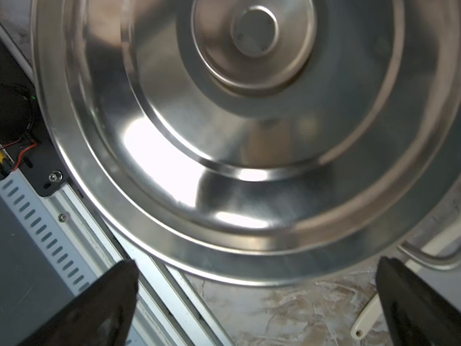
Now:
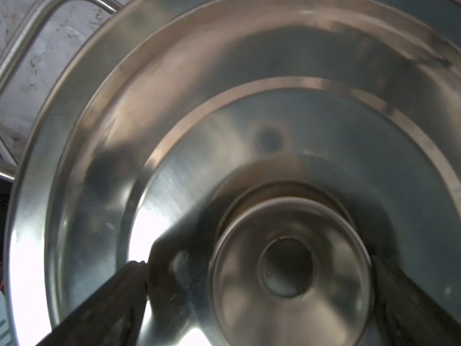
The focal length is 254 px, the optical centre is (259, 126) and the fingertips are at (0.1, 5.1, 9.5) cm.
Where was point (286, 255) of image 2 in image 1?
[255, 26]
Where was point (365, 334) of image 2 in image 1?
[316, 58]
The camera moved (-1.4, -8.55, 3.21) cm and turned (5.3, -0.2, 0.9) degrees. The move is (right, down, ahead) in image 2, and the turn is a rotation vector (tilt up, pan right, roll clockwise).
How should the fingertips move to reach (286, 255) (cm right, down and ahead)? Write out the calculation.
In image 1: (255, 26)
Lens distortion: small, but non-square pixels can throw off triangulation
Depth ≈ 9.5 cm
Right of the camera ≈ 1.0 cm
Down from the camera ≈ 4.5 cm
From the fingertips = (right, down, depth) - fingertips = (1.0, 4.5, 9.5) - (0.1, 5.1, 9.5) = (0.9, -0.6, 0.0) cm
Between the fingers? yes
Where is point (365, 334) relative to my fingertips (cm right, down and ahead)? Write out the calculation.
In image 1: (316, 58)
Lens distortion: small, but non-square pixels can throw off triangulation
Depth ≈ 8.8 cm
Right of the camera ≈ 3.7 cm
Down from the camera ≈ 6.7 cm
From the fingertips = (right, down, depth) - fingertips = (3.7, 6.7, 8.8) - (0.1, 5.1, 9.5) = (3.6, 1.6, -0.7) cm
Between the fingers? maybe
